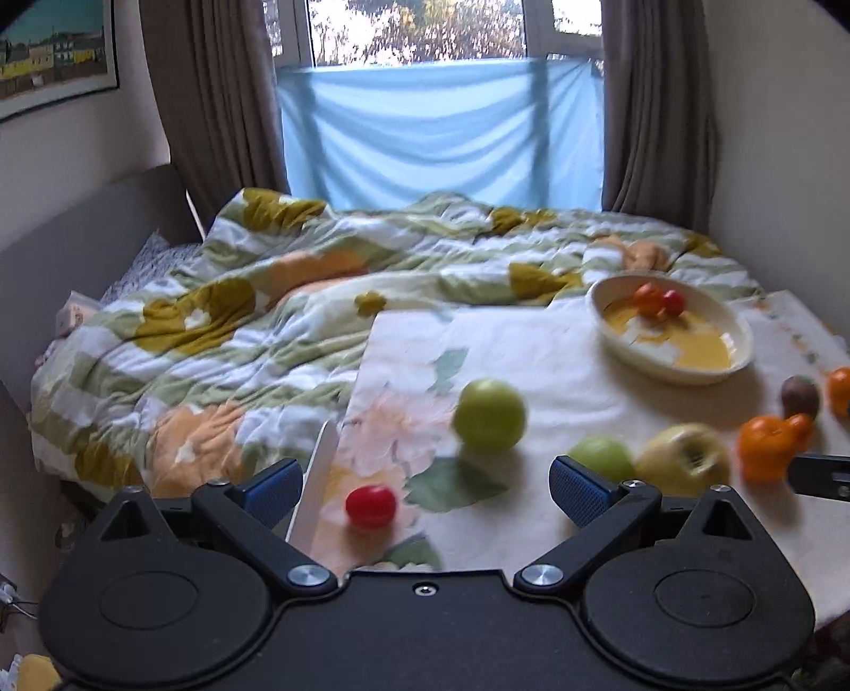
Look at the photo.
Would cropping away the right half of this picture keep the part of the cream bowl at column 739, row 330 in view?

No

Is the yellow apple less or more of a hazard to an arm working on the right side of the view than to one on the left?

More

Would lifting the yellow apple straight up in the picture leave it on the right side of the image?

Yes

